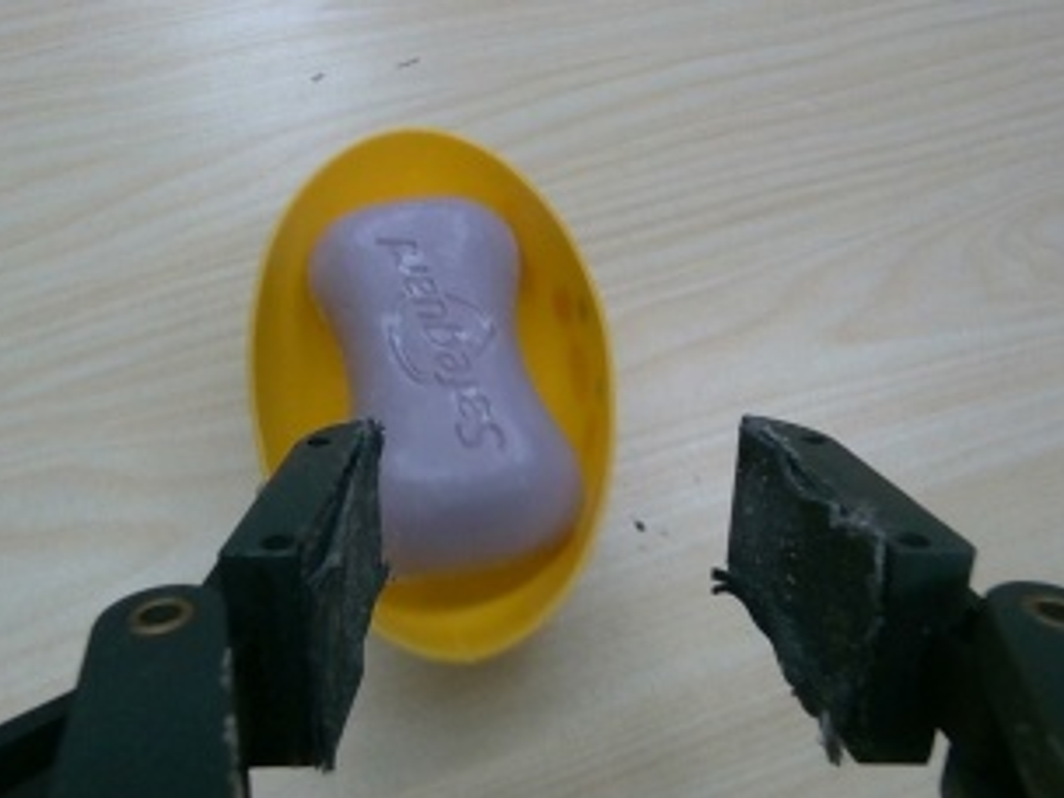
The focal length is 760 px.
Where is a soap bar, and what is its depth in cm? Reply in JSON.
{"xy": [418, 260], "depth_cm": 16.7}
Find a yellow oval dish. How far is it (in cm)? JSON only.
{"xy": [456, 617], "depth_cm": 15.0}
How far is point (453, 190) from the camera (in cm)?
19.2
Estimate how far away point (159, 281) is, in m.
0.232
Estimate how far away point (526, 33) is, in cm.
28.3
